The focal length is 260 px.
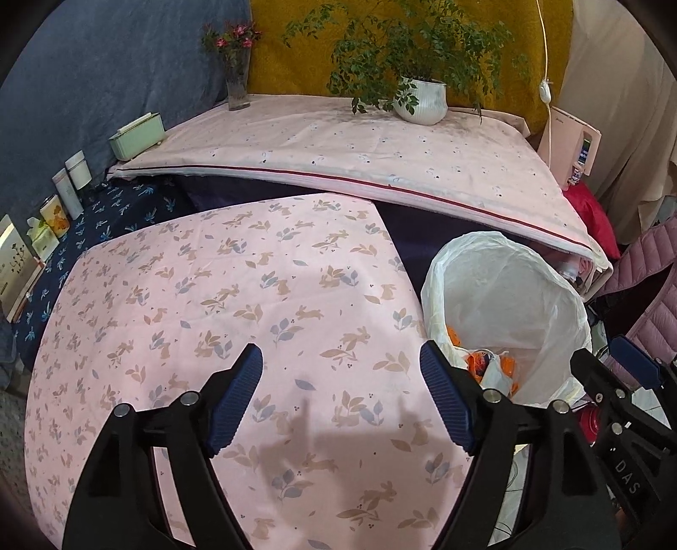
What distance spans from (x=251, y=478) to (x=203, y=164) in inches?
22.55

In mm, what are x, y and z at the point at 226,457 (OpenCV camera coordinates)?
(-100, 162, 172)

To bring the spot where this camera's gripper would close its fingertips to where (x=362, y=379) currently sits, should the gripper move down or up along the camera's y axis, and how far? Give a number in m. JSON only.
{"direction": "down", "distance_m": 0.061}

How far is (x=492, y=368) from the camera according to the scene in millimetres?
326

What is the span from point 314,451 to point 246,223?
32.7 cm

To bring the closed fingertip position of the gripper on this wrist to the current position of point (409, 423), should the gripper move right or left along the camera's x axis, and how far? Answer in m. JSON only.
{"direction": "right", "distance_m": 0.061}

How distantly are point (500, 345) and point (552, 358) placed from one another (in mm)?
143

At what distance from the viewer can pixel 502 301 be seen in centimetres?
37.4

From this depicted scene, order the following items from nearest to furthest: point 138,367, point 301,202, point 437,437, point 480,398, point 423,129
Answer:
point 480,398
point 437,437
point 138,367
point 301,202
point 423,129

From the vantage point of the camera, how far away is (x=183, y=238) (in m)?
0.364

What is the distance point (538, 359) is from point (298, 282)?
0.373 meters

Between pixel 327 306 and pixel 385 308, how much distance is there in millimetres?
62

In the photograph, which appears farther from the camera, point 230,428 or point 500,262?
point 500,262

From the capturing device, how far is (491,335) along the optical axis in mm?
417

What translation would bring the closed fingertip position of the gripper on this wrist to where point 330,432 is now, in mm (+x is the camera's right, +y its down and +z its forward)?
(-8, 100, 63)

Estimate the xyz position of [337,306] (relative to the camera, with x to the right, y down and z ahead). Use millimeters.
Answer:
(-3, 35, 281)

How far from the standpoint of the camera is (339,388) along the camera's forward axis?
0.723ft

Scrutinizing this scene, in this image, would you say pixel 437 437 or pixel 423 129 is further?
pixel 423 129

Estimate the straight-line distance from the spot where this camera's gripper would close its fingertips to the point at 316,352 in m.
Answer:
0.124

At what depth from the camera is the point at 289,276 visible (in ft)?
1.019

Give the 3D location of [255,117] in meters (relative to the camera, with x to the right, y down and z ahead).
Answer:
(-0.280, -0.525, 0.724)

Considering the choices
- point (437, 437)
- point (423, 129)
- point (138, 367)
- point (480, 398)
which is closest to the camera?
point (480, 398)

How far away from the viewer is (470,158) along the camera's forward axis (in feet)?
1.587

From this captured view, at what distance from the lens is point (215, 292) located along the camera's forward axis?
0.295m

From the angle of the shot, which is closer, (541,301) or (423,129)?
(541,301)

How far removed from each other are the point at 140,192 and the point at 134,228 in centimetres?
11.5

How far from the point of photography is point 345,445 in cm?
18.5
